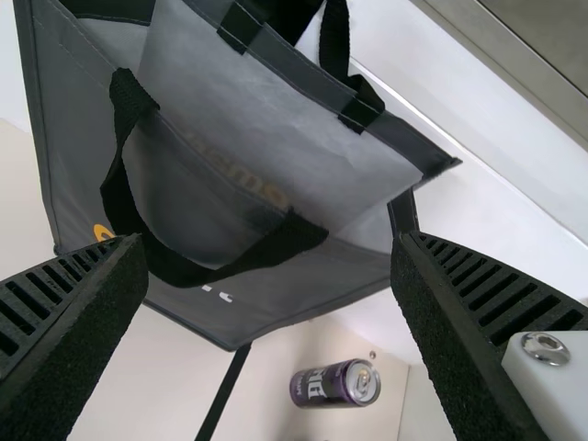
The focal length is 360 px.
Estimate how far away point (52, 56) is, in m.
0.21
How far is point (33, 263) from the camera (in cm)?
47.3
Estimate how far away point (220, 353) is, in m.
0.54
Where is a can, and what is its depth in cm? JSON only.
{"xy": [347, 383], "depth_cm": 44.5}
